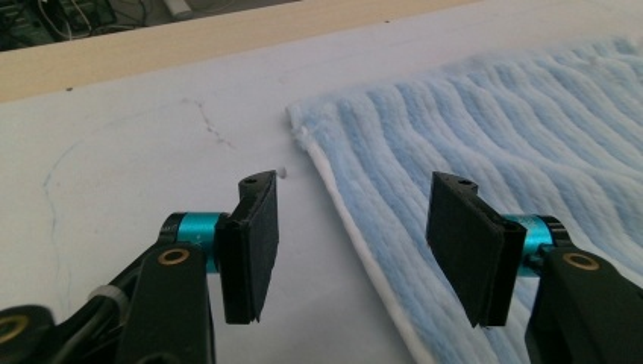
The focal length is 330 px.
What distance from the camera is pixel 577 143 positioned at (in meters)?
0.180

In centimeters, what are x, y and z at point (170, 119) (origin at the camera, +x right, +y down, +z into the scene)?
(-7.6, -3.2, 16.5)

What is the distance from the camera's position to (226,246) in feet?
0.234

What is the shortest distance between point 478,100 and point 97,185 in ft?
0.663

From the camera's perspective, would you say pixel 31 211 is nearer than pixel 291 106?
Yes

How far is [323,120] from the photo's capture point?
17.4 centimetres

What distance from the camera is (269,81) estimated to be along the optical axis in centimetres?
18.7

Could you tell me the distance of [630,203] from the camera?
0.160 metres

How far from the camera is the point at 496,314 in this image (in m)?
0.073

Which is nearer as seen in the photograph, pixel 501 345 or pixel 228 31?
pixel 501 345

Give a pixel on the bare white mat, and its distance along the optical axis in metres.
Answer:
[138,169], 0.147 metres

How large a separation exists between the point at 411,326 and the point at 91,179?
145mm

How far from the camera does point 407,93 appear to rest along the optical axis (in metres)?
0.192

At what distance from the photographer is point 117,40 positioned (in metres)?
0.200

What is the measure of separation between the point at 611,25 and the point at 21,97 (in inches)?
15.85

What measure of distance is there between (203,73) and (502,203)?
17.1cm

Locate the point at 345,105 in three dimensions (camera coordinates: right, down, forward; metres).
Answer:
(0.013, -0.042, 0.181)

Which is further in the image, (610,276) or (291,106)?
(291,106)
